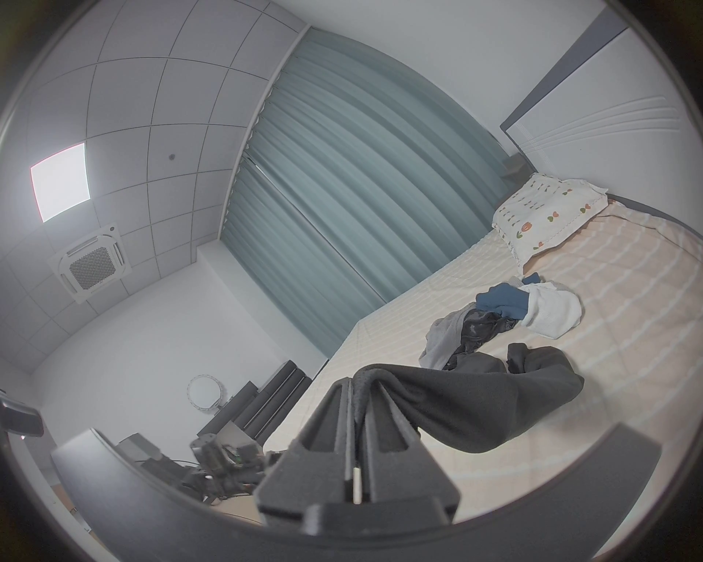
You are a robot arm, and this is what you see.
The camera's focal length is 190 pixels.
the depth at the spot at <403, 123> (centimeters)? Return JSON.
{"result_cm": 119.6}
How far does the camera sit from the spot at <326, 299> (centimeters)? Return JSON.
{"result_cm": 241.3}
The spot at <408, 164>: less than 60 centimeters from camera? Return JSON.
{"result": false}
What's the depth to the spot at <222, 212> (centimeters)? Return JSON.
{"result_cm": 252.2}
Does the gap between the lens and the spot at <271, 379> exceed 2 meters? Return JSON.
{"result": true}
